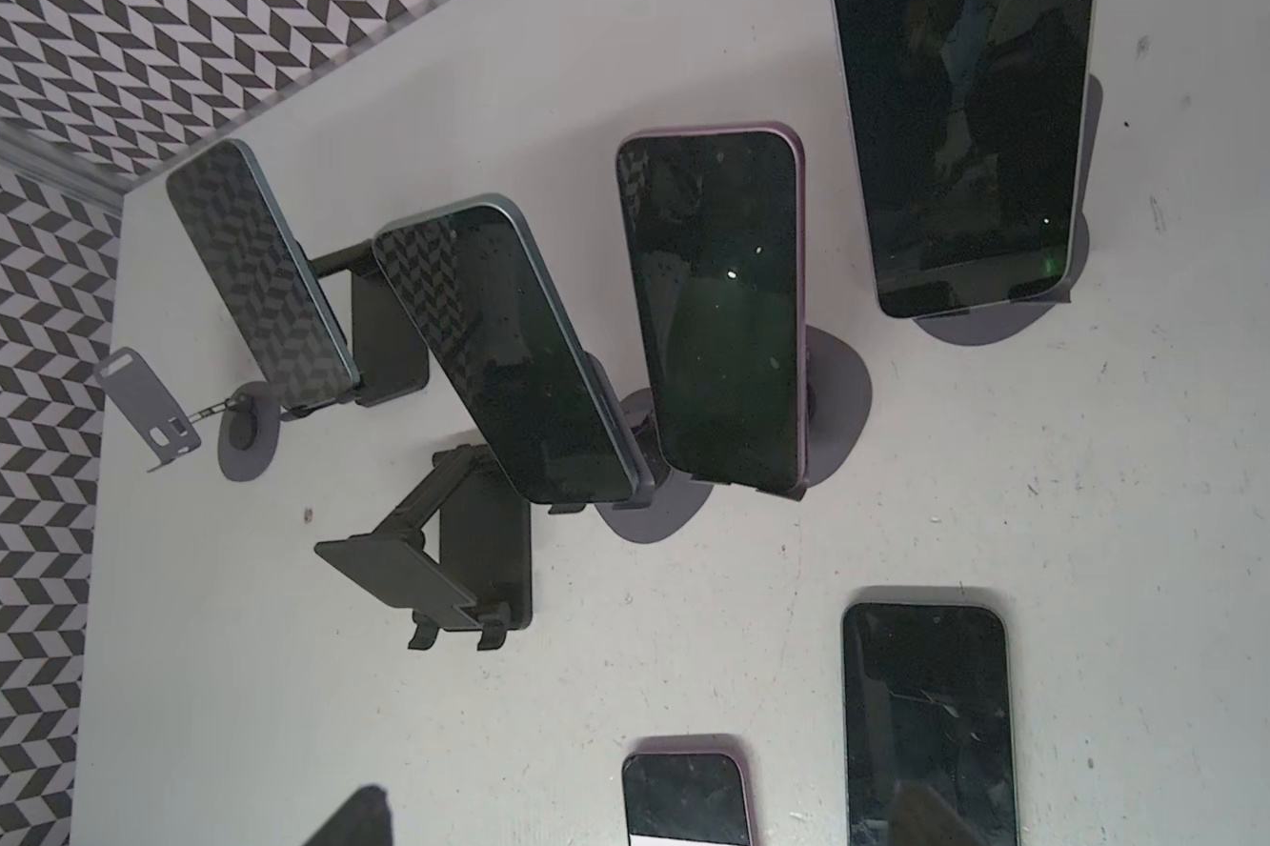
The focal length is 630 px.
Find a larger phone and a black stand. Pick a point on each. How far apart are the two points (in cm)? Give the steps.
Larger phone: pixel (257, 266), depth ≈ 38.6 cm
Black stand: pixel (416, 588), depth ≈ 35.8 cm
Difference across the image ≈ 20.8 cm
Depth difference = 38.6 - 35.8 = 2.8 cm
Straight-line distance = √(difference across the image² + depth difference²) = √(20.8² + 2.8²) = 21.0 cm
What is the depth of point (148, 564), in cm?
60.1
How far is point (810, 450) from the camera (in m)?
0.333
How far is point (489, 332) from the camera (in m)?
0.265
